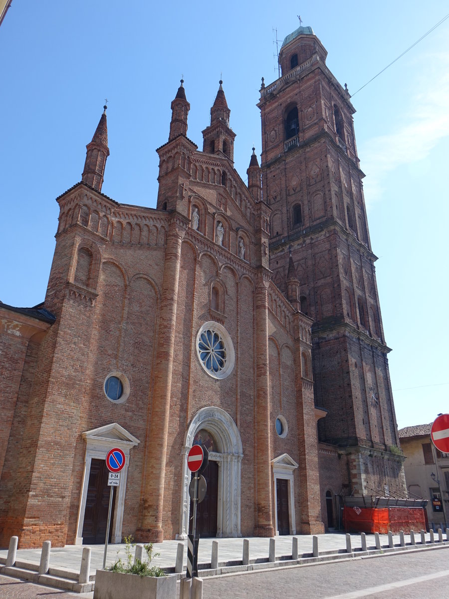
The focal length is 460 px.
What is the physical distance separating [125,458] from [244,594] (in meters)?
8.23

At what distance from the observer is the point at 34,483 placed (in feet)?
41.9

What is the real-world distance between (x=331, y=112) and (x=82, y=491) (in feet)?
124

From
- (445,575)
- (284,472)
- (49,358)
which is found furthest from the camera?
(284,472)

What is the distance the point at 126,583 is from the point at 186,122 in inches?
785

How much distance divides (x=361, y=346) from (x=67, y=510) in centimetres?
2396

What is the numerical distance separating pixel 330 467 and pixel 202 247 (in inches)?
605

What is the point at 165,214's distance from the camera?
19828 millimetres

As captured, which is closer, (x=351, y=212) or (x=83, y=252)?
(x=83, y=252)

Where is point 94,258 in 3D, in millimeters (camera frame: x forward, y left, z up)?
(16672, 4719, 1494)

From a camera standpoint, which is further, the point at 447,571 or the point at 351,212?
the point at 351,212

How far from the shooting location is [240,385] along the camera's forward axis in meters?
21.3

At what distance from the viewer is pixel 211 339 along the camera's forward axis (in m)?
20.8

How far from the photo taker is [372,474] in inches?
1125

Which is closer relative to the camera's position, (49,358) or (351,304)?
(49,358)

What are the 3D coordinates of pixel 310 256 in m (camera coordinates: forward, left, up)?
(35.62, -6.64, 3.35)

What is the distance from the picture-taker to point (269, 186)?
137 feet

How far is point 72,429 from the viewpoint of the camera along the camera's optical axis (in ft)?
46.2

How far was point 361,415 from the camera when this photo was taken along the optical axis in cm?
2980

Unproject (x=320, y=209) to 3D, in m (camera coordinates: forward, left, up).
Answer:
(36.62, -7.62, 7.14)

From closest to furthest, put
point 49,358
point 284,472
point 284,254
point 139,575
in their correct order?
point 139,575 < point 49,358 < point 284,472 < point 284,254

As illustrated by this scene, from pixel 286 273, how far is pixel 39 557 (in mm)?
28649

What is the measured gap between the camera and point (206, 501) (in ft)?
61.4
